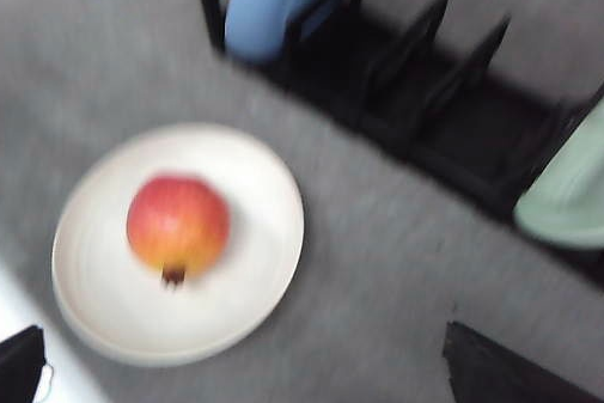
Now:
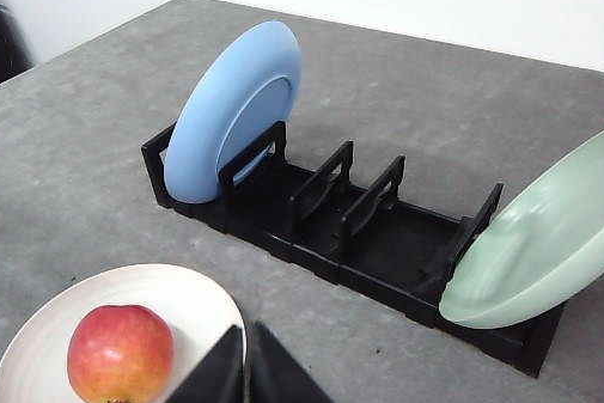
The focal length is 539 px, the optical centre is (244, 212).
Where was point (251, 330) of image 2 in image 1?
[309, 209]
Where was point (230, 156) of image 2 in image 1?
[301, 2]
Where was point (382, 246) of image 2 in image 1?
[461, 126]
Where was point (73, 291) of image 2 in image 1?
[126, 151]
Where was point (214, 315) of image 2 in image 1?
[271, 190]
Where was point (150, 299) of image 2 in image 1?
[205, 165]
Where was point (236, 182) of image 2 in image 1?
[304, 35]
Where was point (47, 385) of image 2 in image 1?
[104, 247]
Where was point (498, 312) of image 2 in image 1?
[590, 238]
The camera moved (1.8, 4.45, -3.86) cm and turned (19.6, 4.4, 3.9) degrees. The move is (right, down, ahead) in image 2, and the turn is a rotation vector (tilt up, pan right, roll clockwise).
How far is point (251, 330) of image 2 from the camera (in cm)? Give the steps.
Match in image 1: (309, 209)
Lens distortion: small
Corrected for the turn = (309, 209) rotated by (-19.6, -4.4, -3.9) degrees = (276, 397)
Disparity in y = 397 - 330 = 67 px
Pixels from centre = 397 - 212 = 185 px
Depth = (focal length * move down - pixels from centre * move ahead) / disparity = (539 * 4.45 - 185 * (-3.86)) / 67 = (2398.55 - (-714.1)) / 67 = 3112.65 / 67 = 46.5 cm
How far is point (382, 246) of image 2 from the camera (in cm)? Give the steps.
Match in image 1: (461, 126)
Lens distortion: small
Corrected for the turn = (461, 126) rotated by (-19.6, -4.4, -3.9) degrees = (414, 299)
Disparity in y = 299 - 246 = 53 px
Pixels from centre = 299 - 212 = 87 px
Depth = (focal length * move down - pixels from centre * move ahead) / disparity = (539 * 4.45 - 87 * (-3.86)) / 53 = (2398.55 - (-335.82)) / 53 = 2734.37 / 53 = 51.6 cm
